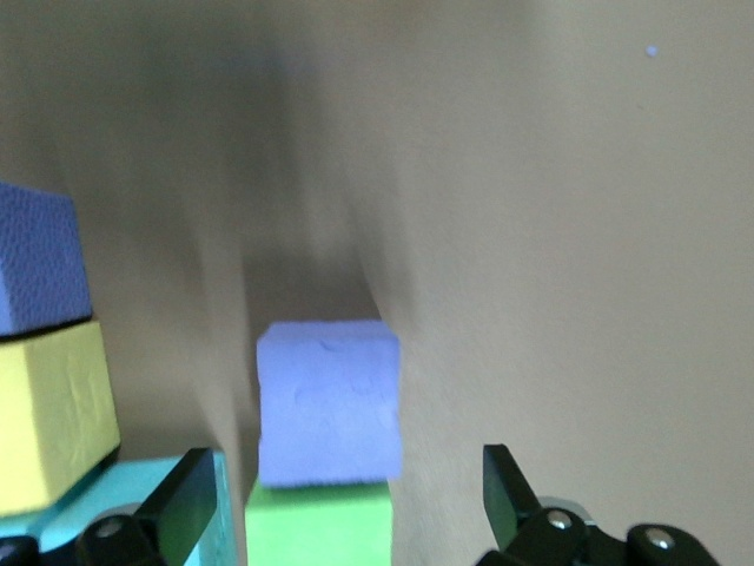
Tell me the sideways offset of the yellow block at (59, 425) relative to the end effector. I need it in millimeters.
left by 123
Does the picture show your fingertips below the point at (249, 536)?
No
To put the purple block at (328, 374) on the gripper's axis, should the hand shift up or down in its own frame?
up
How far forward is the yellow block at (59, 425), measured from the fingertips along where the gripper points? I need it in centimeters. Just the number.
2.6
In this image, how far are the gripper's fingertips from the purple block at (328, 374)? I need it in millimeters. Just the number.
29
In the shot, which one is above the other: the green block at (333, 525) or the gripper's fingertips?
The gripper's fingertips
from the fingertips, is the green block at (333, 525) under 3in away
Yes
